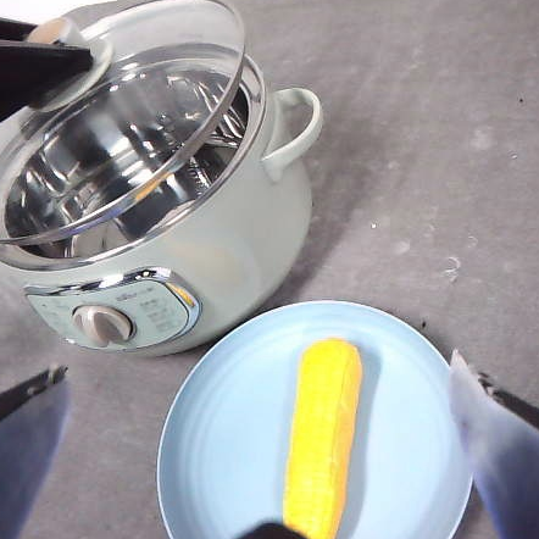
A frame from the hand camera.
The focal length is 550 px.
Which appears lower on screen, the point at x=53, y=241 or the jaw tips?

The jaw tips are lower in the image.

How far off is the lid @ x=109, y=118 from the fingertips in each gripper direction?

The displacement from the fingertips to the lid @ x=109, y=118 in the end-effector frame is 132 millimetres left, 26 millimetres up and 375 millimetres forward.

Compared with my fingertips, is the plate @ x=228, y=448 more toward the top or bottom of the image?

The plate @ x=228, y=448 is nearer the bottom of the image than the fingertips.

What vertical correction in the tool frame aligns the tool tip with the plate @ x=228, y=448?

For the arm to point straight at the plate @ x=228, y=448, its up/down shift in gripper coordinates is 173 millimetres down.

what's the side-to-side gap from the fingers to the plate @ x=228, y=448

The TCP must translate sideways to align with the plate @ x=228, y=448, by 23 millimetres left.

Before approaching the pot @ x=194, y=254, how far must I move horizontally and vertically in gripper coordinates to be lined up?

The alignment correction needed for the pot @ x=194, y=254 in the tool frame is 44 millimetres left and 44 millimetres down.

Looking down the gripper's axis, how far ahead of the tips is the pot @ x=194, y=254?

Depth-wise, along the approach, the pot @ x=194, y=254 lies in front of the fingers by 222 millimetres.

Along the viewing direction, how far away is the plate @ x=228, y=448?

The distance between the camera and the plate @ x=228, y=448 comes out to 375 millimetres.

